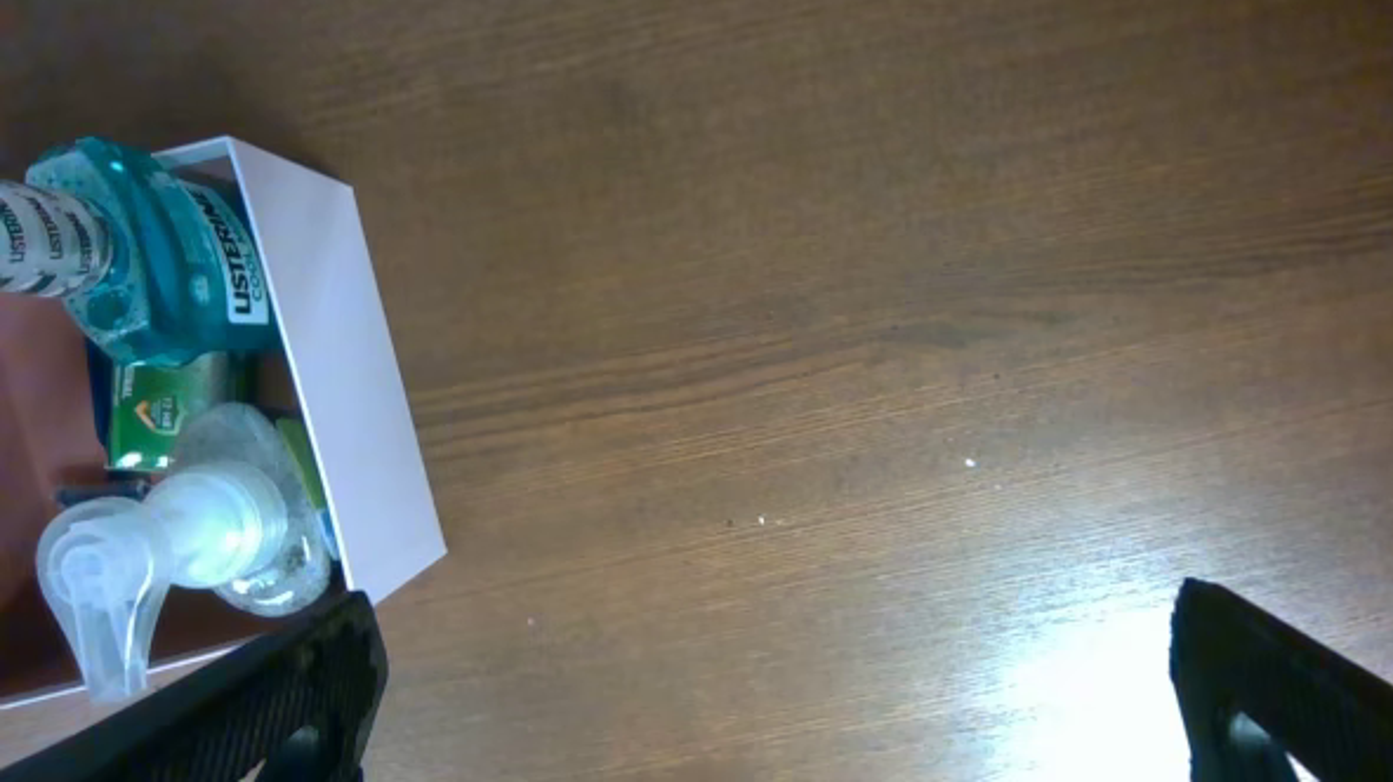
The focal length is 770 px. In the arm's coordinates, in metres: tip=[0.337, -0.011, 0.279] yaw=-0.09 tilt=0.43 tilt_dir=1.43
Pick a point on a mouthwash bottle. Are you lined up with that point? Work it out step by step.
Mouthwash bottle: at (128, 239)
Spot straight below the gripper: (738, 428)
Offset right in the image ≈ -0.198 m
Offset up in the image ≈ 0.072 m
Image right, in the arm's axes = (cos(yaw), sin(yaw)) = (cos(-0.09), sin(-0.09)) = (0.996, -0.090)
Image up, in the arm's axes = (-sin(yaw), cos(yaw)) = (0.090, 0.996)
Move = offset right · image right + offset up · image up = -0.198 · (0.996, -0.090) + 0.072 · (0.090, 0.996) = (-0.191, 0.090) m
Goal = tip + move = (0.337, -0.011) + (-0.191, 0.090) = (0.146, 0.079) m
Length of the move = √((-0.191)² + 0.090²) = 0.211 m
Lined up (within 0.02 m)? 0.211 ≥ 0.02, so no
